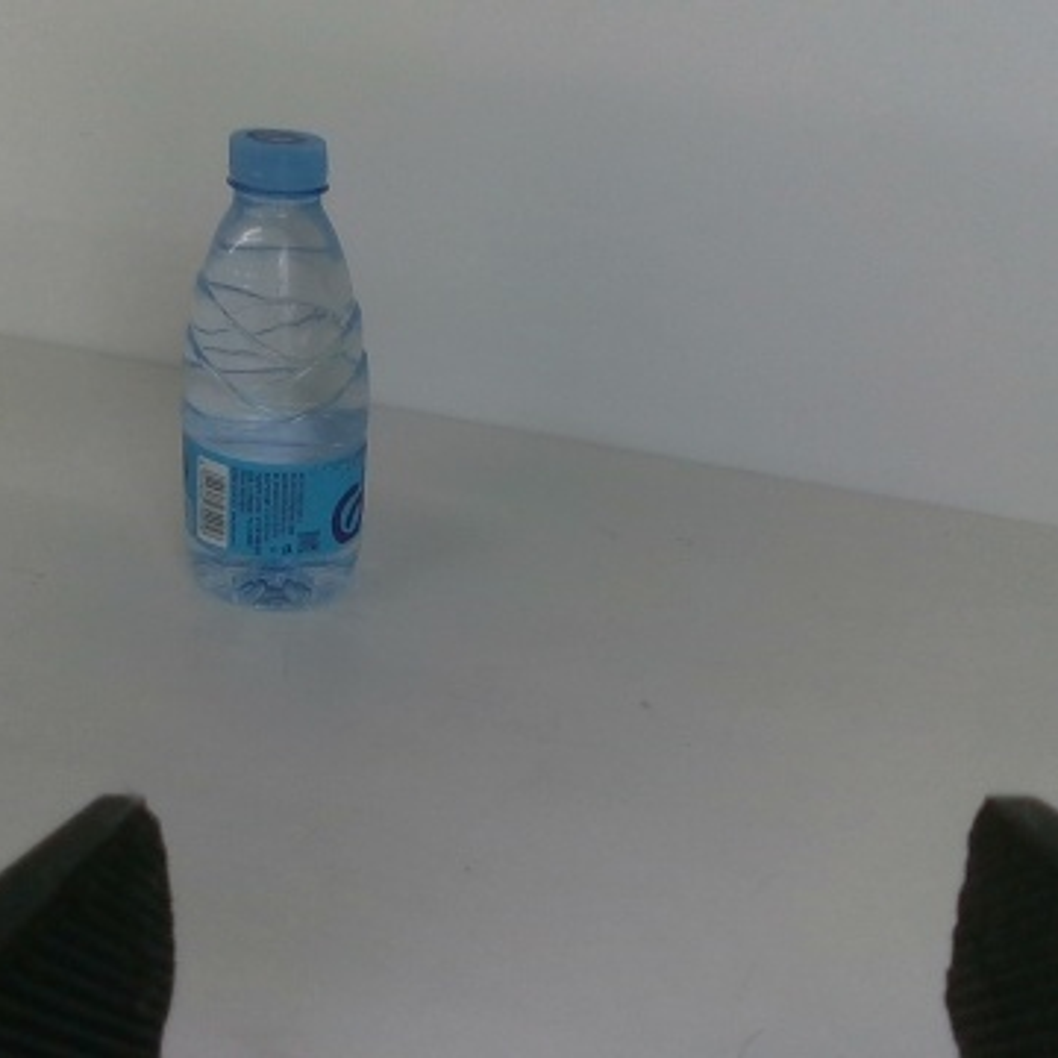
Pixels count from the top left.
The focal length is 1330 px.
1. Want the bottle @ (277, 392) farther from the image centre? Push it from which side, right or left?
Right.
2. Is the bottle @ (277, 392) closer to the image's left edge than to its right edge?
Yes.
